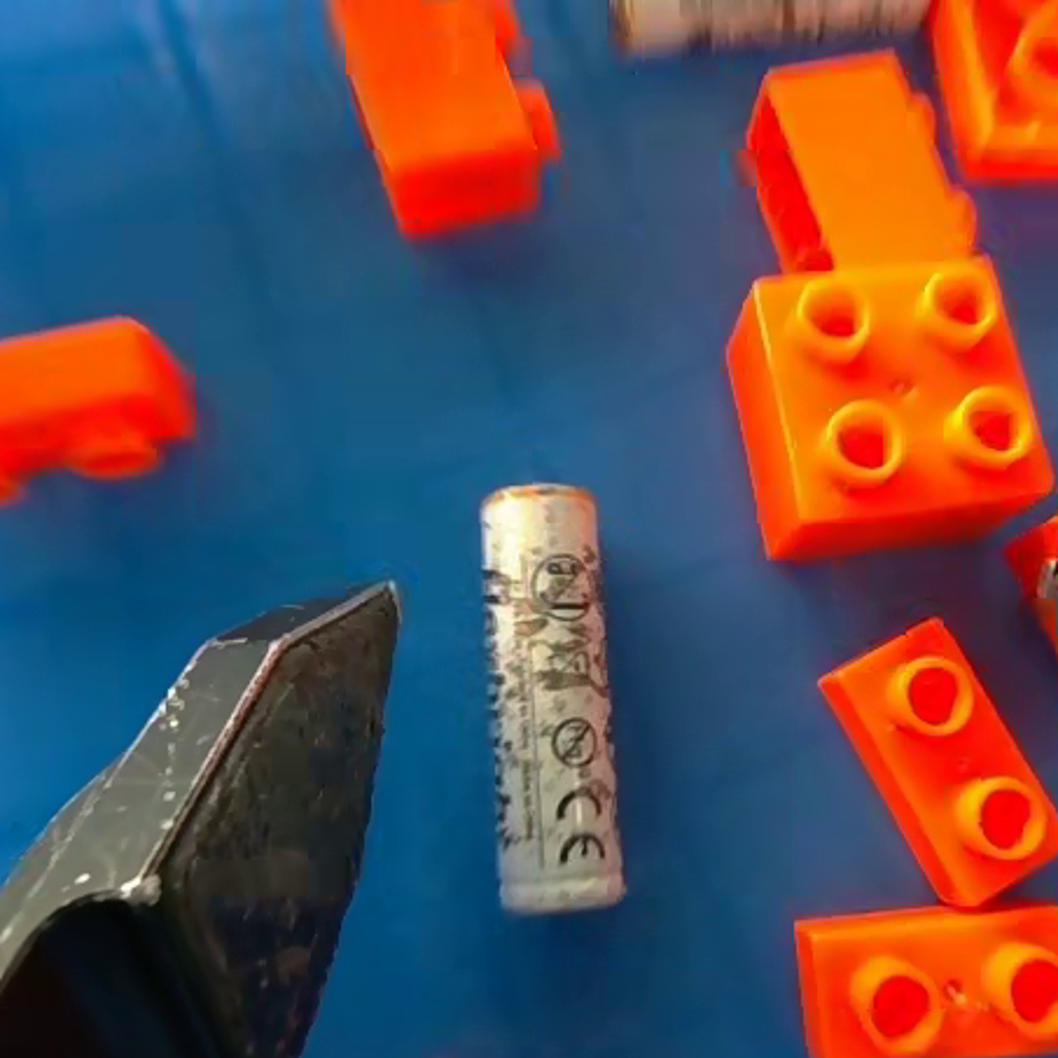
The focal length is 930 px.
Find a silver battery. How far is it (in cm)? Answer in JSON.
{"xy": [550, 694], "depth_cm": 10.4}
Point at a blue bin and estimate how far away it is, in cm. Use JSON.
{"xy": [178, 188], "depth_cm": 12.6}
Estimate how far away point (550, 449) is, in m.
0.118
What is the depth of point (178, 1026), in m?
0.061
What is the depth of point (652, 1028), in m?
0.104
